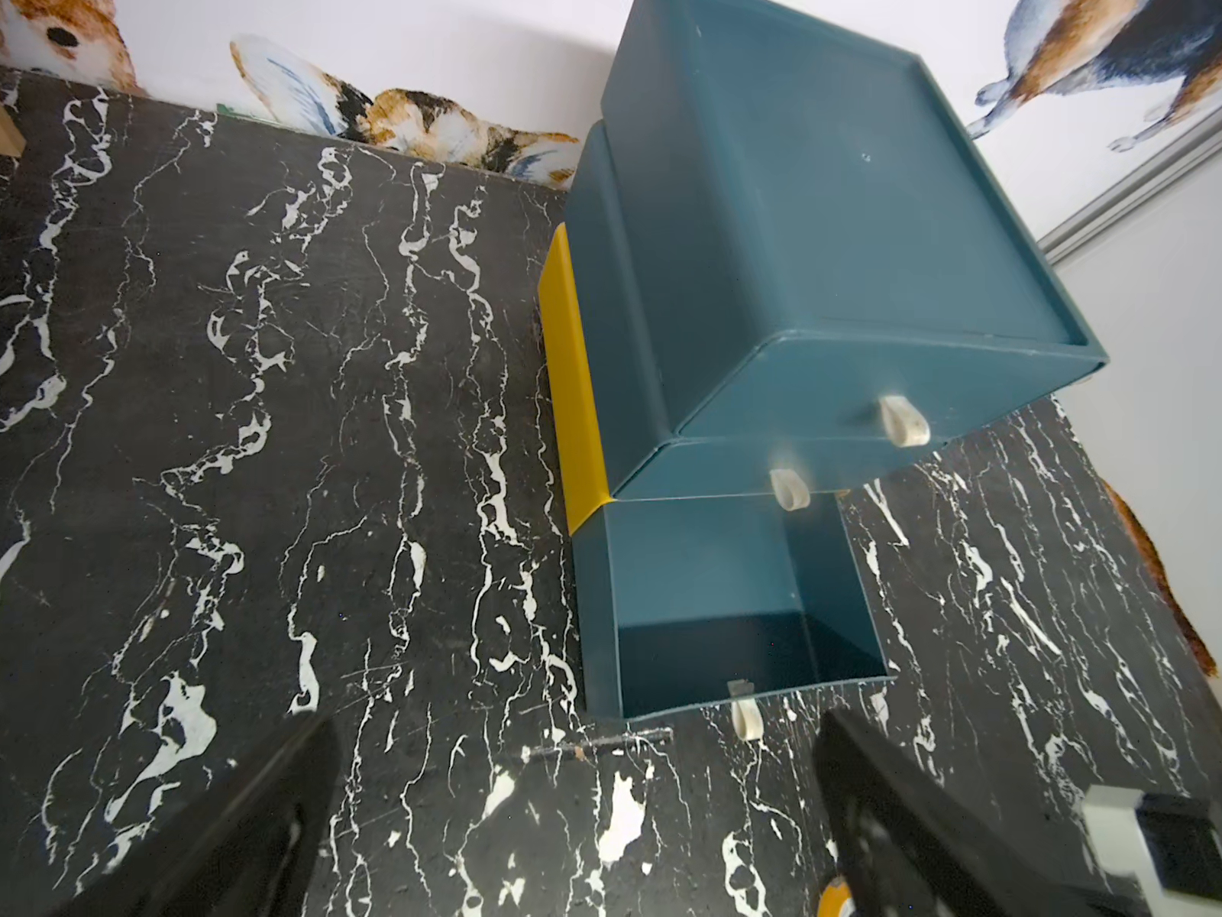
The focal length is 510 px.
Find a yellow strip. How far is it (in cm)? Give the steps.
Position in the image: (578, 437)
Opposite edges: (553, 240), (590, 515)
Size in pixels = √((590 - 553)² + (515 - 240)²) = 277 px
True size ≈ 19.3 cm
Depth = focal length · true size / size in pixels = 510 · 19.3 / 277 = 35.5 cm
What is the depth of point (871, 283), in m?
0.195
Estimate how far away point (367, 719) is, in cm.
27.6
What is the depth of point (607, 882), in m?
0.281
